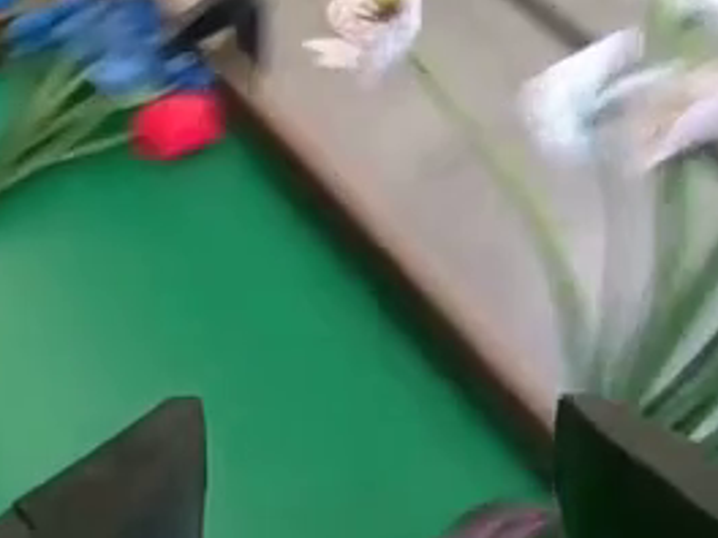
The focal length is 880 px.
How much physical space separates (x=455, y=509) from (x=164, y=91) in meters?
0.288

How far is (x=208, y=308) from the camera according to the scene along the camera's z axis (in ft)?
1.541

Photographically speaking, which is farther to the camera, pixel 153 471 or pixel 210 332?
pixel 210 332

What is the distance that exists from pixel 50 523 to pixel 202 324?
1.305ft

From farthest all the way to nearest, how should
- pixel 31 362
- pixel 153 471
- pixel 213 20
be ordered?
pixel 213 20 > pixel 31 362 > pixel 153 471

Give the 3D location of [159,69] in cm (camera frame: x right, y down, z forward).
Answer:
(-12.0, -11.9, 52.4)

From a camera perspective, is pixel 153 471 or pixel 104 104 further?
pixel 104 104

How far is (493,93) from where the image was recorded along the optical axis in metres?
1.937

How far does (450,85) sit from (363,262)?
1492mm

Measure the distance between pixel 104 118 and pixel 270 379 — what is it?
188 mm

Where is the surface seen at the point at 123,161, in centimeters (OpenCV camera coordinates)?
(-14.0, -6.4, 51.9)

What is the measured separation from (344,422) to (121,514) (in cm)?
37.5

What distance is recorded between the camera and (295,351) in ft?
1.520

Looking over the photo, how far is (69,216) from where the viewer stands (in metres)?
0.492

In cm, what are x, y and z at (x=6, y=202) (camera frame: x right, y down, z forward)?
(-20.1, -3.8, 49.1)

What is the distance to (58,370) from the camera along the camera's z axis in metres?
0.437

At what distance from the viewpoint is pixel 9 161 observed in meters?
0.481

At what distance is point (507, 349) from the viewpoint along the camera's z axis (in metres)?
0.469

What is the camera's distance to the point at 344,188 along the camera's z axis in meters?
0.516

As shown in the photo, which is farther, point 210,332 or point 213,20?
point 213,20

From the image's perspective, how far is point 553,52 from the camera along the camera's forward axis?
204.5cm

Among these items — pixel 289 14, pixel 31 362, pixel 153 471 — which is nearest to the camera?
pixel 153 471

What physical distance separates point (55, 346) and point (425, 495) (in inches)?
7.91
